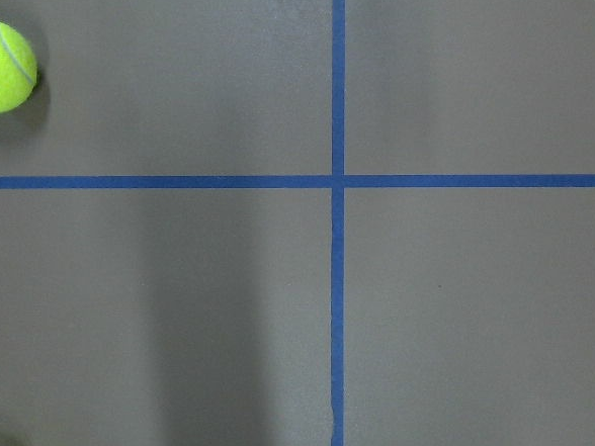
Find the distance between the point at (107, 330) and the camera.
=> 38.2 centimetres
what depth is the point at (209, 267) at
=> 37.8 centimetres
What's the range from the camera to the point at (338, 71)?
=> 37.0 centimetres
How far back from the lens is the point at (555, 77)?
=> 36.5 centimetres
